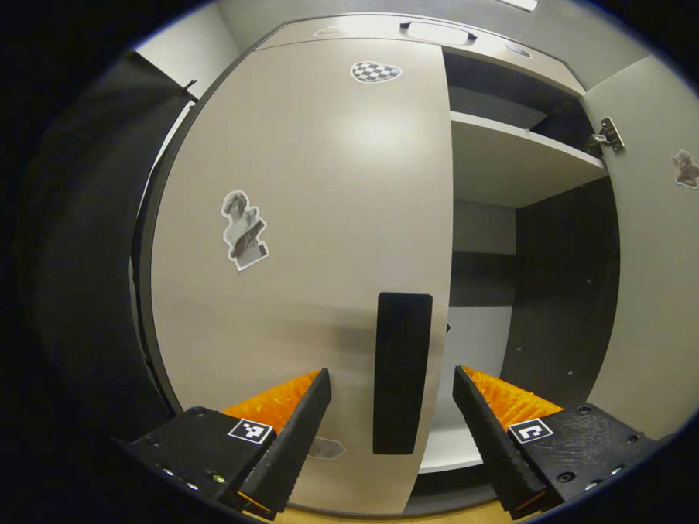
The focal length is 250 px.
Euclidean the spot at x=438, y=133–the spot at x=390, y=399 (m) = 0.203
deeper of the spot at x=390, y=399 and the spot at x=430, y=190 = spot at x=430, y=190
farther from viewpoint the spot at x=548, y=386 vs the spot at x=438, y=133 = spot at x=548, y=386
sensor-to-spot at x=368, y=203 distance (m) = 0.153
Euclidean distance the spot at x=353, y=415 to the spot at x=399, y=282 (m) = 0.118
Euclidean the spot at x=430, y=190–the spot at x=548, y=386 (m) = 0.403
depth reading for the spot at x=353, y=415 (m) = 0.150
